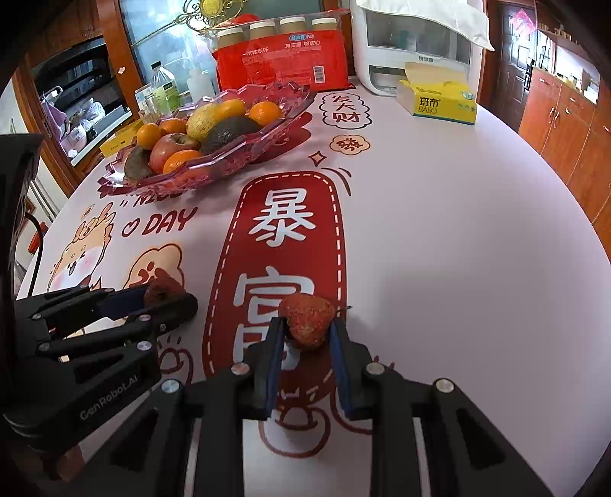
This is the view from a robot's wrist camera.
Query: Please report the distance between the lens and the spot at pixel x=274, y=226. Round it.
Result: 19 cm
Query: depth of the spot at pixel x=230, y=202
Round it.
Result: 22 cm
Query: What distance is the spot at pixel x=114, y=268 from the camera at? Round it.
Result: 19 cm
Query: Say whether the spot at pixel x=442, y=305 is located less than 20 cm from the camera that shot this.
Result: yep
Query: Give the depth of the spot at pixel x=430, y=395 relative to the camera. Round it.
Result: 6 cm
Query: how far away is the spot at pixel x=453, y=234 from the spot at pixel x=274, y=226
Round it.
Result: 15 cm
